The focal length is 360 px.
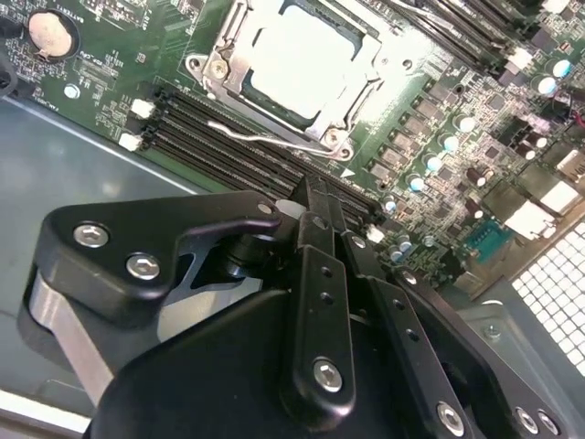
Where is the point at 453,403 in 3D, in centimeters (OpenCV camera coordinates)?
(3.1, 3.6, 6.9)

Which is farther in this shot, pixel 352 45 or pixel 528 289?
pixel 528 289

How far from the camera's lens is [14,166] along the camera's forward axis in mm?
210

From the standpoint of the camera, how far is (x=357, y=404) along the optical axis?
0.067 meters

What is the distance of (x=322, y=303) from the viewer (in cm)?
8.0

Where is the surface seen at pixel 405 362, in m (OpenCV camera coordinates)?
(0.023, 0.029, 0.073)

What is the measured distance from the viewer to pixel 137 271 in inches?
2.68

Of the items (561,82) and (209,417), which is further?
(561,82)

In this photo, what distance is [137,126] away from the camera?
0.609ft

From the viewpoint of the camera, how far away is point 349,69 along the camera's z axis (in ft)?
0.594

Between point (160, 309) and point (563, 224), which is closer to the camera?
point (160, 309)

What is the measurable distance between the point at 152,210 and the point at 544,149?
218 mm

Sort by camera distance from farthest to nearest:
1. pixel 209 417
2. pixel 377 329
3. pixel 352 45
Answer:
pixel 352 45 → pixel 377 329 → pixel 209 417

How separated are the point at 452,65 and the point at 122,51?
17.0 centimetres

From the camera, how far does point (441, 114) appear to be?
0.196 m

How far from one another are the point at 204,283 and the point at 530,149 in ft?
0.621

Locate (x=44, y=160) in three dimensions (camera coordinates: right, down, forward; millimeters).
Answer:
(-141, -33, 206)

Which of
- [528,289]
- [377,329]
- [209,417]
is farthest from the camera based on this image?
[528,289]

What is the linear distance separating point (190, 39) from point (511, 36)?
0.156 m

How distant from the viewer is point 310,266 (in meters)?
0.091

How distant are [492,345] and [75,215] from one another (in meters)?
0.192

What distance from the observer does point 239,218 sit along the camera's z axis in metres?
0.100

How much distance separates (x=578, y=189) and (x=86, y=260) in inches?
9.04
